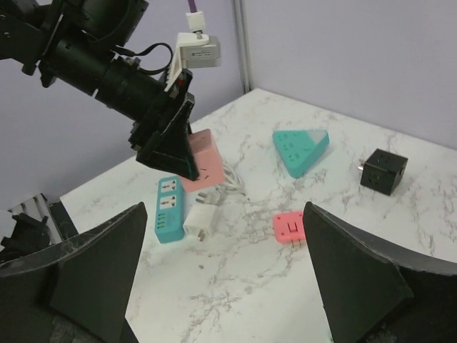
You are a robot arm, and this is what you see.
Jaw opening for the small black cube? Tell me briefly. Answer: I'd put it at 71 millimeters.
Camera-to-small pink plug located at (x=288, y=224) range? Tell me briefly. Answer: Approximately 503 millimeters.
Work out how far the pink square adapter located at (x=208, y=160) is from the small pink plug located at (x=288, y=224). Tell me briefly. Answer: That's roughly 221 millimeters.
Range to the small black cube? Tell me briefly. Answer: About 509 millimeters.
